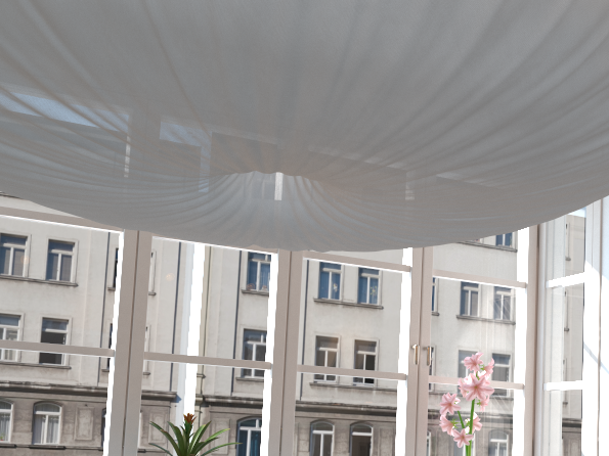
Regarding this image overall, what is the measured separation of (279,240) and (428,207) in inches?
16.8

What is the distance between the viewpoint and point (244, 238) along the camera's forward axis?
1.93 m

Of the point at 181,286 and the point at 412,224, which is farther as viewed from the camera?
the point at 181,286

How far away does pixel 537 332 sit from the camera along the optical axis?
4.60 m

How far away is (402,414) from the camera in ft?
60.7

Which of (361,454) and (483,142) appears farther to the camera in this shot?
(361,454)

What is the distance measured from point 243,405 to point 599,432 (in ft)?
166

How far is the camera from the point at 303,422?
52796 millimetres

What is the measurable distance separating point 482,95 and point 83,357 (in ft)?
189

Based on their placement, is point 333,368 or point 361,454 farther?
point 361,454

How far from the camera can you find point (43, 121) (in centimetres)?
135

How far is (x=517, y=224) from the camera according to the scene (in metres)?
1.76

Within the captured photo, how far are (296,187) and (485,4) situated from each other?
2.35 feet

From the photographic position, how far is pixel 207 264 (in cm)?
5565

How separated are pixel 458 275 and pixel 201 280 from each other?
24396 mm

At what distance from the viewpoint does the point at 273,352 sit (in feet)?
13.3

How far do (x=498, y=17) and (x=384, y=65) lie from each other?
5.8 inches

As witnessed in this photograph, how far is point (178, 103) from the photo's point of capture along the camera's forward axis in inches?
48.7

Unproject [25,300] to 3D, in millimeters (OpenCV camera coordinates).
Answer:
(-17107, 4525, 57200)

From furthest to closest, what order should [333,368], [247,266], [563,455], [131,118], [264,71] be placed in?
[247,266]
[563,455]
[333,368]
[131,118]
[264,71]

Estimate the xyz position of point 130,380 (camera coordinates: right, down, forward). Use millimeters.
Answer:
(-723, 637, 3791)

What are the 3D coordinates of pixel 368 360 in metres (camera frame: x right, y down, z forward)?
(3.81, 7.85, 53.35)

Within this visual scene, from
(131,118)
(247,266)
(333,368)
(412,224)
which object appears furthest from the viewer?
(247,266)
